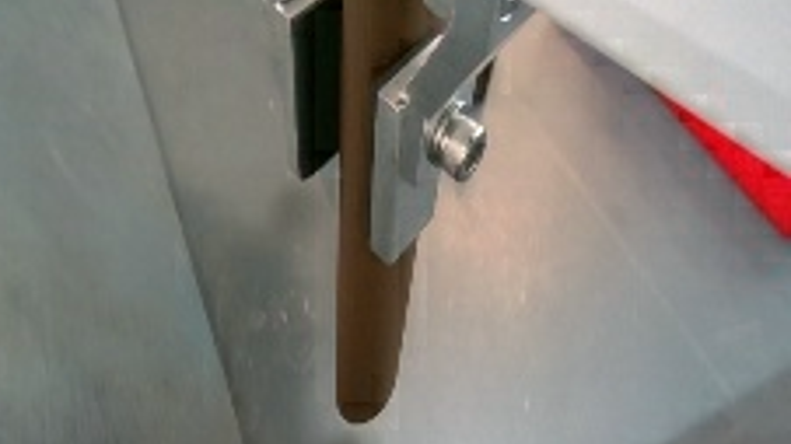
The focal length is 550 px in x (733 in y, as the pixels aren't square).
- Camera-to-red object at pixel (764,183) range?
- Roughly 35 cm.
